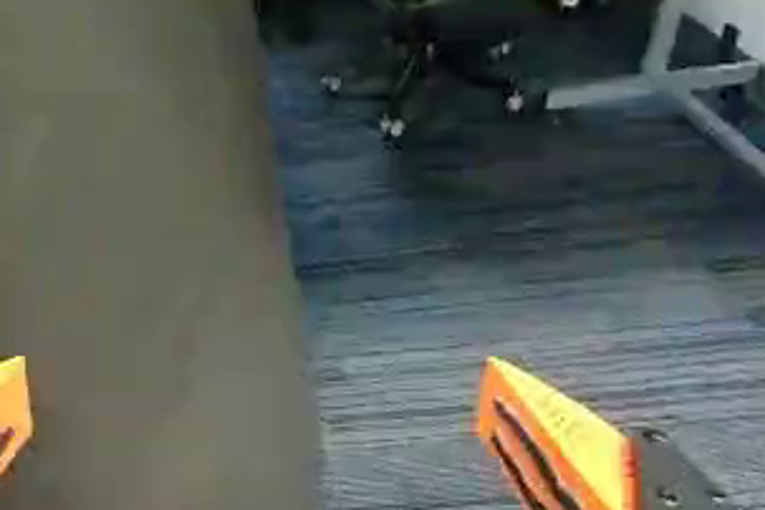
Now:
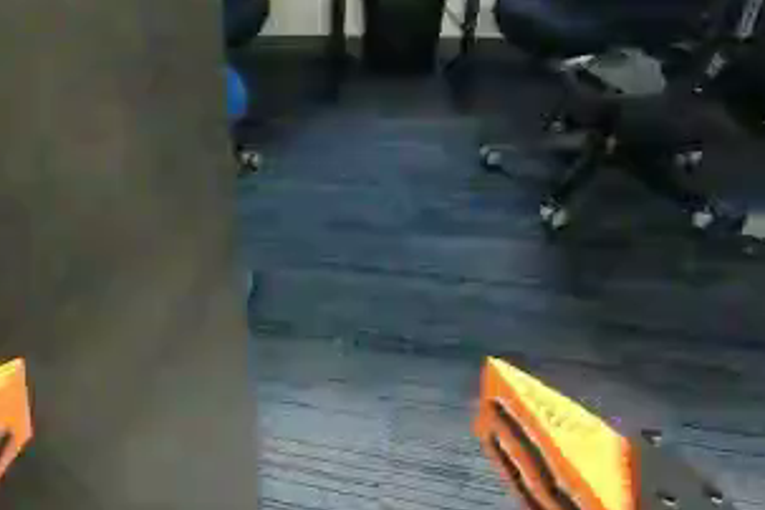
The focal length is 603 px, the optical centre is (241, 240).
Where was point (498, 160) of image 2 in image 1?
[339, 85]
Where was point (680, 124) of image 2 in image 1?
[492, 19]
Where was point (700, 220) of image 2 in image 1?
[513, 104]
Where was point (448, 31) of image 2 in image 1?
out of view
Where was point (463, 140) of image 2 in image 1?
[306, 73]
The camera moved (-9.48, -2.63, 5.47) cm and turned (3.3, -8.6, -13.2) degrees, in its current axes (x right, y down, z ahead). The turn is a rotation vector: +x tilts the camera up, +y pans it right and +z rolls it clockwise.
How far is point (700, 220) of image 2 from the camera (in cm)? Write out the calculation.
Same point in image 1: (513, 104)
Lens distortion: small
With the camera's turn undone = (513, 104) rotated by (-3.3, 8.6, 13.2) degrees = (650, 211)
Parallax in x = 650 − 700 = -50 px
Pixels from centre = 650 − 241 = 409 px
Depth = (focal length × move right − pixels from centre × move ahead) / parallax = (603 × (-9.48) − 409 × 5.47) / (-50) = (-5716.44 − 2237.23) / (-50) = -7953.67 / (-50) = 159.1 cm
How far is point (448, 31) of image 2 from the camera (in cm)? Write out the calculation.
Same point in image 1: out of view, so can't triangulate
Estimated depth ≈ 270.5 cm
